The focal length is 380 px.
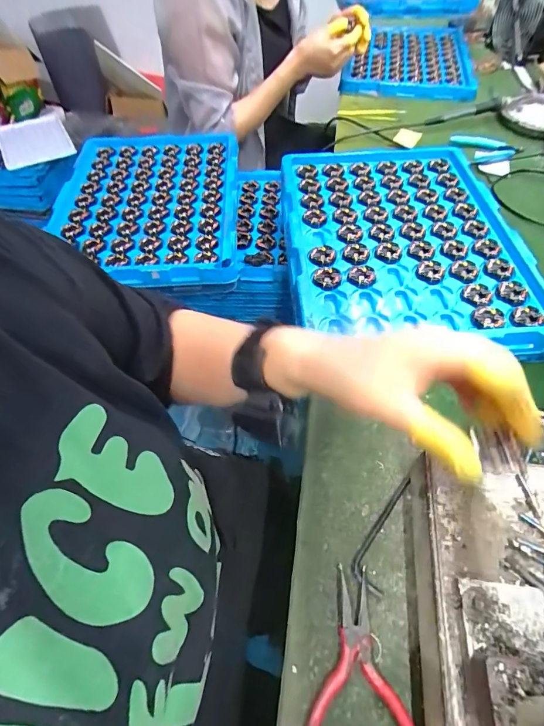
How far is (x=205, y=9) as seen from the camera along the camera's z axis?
71.0 centimetres

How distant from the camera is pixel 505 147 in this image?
631 mm

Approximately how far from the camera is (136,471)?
0.242 metres

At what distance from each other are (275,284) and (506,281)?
0.289 metres

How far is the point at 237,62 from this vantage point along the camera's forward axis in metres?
0.790

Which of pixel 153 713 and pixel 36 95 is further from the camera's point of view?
pixel 36 95

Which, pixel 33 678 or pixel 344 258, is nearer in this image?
pixel 33 678

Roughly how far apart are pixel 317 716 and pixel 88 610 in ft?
0.504

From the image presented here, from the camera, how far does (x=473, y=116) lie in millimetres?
702

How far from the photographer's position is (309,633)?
26.8 cm

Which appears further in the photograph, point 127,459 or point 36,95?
point 36,95

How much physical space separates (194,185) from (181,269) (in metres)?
0.235

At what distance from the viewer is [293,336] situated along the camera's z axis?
293 mm

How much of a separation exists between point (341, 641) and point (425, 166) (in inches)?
23.34

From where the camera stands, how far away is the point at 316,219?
0.504 m

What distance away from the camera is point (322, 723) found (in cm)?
23.8

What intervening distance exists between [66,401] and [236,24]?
0.866m

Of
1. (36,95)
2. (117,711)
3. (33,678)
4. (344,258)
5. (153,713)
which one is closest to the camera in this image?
(33,678)

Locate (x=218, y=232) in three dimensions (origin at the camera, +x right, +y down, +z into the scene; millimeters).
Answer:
(-79, -192, 561)

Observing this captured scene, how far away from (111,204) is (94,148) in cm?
19.1

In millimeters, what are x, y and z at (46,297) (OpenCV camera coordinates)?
(-137, -40, 232)

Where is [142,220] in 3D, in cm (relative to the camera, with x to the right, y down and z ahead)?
(-19.8, -21.7, 58.1)

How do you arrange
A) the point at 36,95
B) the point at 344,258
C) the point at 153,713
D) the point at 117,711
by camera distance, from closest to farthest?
the point at 117,711, the point at 153,713, the point at 344,258, the point at 36,95
